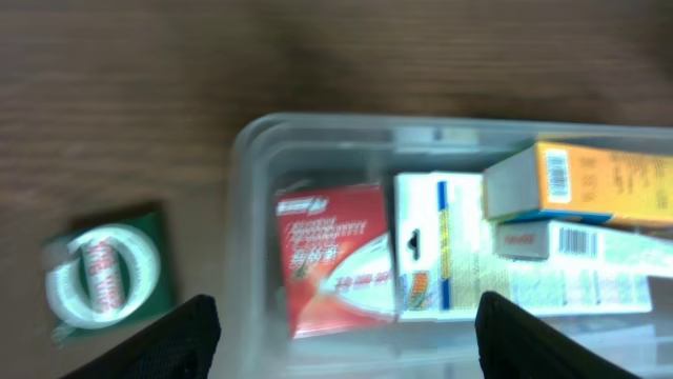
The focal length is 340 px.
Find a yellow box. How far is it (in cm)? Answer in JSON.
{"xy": [599, 185], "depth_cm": 19.5}
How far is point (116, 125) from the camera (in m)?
0.239
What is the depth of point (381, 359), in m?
0.249
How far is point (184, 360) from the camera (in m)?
0.079
